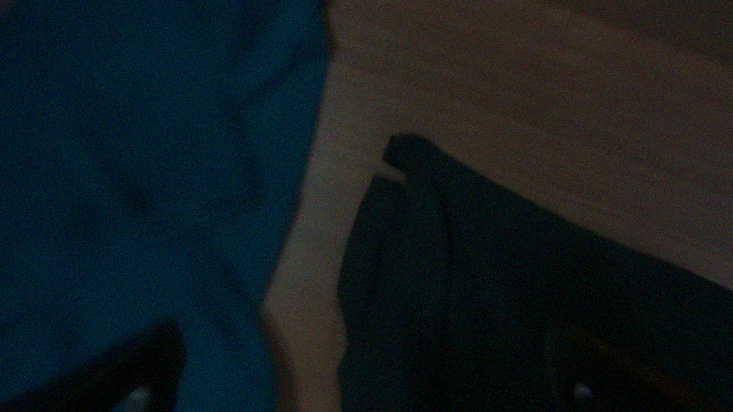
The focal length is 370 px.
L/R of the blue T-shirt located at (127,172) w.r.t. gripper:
left
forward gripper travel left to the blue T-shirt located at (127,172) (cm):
16.8
